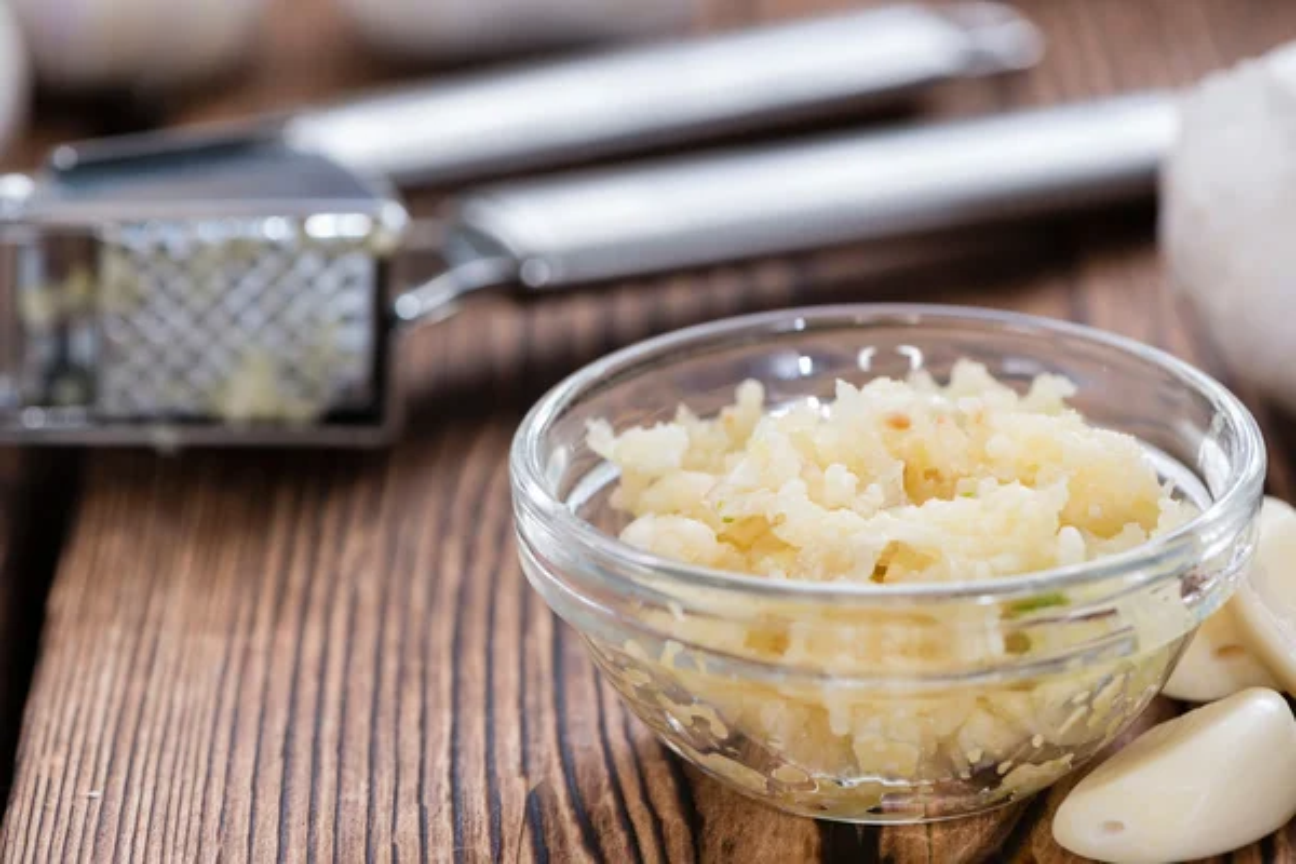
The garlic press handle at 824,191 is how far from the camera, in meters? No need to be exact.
0.49 metres
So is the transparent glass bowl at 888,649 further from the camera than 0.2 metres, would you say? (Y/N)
Y
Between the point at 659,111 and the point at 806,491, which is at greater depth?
the point at 659,111
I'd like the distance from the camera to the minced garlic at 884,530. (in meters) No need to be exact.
0.31 metres
